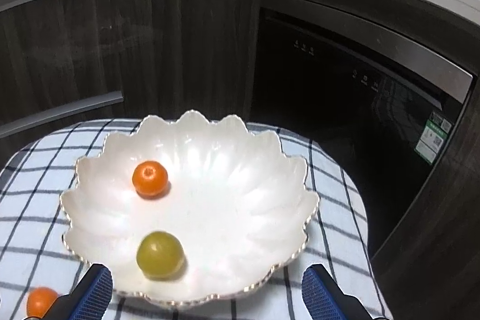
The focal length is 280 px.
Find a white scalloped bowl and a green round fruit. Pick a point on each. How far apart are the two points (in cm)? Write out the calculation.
White scalloped bowl: pixel (239, 208), depth ≈ 35.7 cm
Green round fruit: pixel (161, 257), depth ≈ 25.9 cm
Gap in the image plane ≈ 9.4 cm
Depth gap = 35.7 − 25.9 = 9.8 cm
Straight-line distance = √(gap in the image plane² + depth gap²) = √(9.4² + 9.8²) = 13.6 cm
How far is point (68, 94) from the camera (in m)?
0.66
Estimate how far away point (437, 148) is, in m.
0.34
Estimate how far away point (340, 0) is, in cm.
42.3
